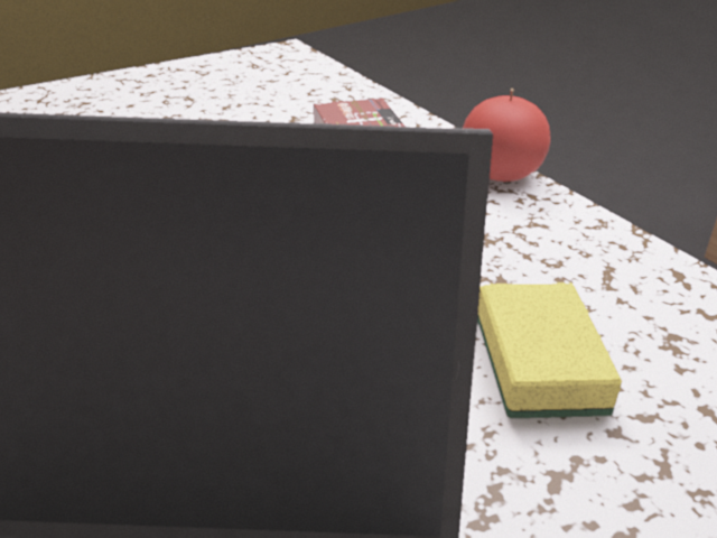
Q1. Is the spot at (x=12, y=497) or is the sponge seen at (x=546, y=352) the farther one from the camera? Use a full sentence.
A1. Comparing the sponge seen at (x=546, y=352) and the spot at (x=12, y=497), the more distant object is the sponge seen at (x=546, y=352).

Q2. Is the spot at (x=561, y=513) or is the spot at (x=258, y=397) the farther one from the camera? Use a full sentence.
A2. Comparing the spot at (x=258, y=397) and the spot at (x=561, y=513), the more distant object is the spot at (x=561, y=513).

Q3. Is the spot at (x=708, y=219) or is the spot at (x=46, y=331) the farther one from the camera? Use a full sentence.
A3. Comparing the spot at (x=46, y=331) and the spot at (x=708, y=219), the more distant object is the spot at (x=708, y=219).

